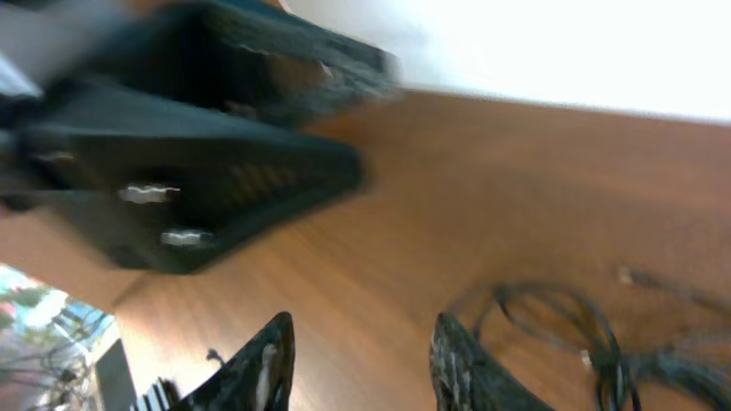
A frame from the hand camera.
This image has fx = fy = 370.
Measured from the camera, the spot at pixel 441,236 is 21.4 inches away.
Of the spot at pixel 122,38 and the spot at pixel 274,67, the camera is closer to the spot at pixel 122,38.
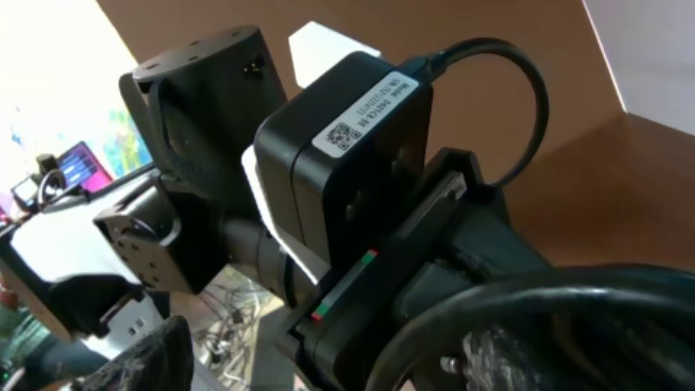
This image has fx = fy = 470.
Measured from the camera, the spot at pixel 213,158 is 7.7 inches away.
Of the spot at pixel 675,133 and the spot at pixel 36,36, the camera is closer to the spot at pixel 675,133.
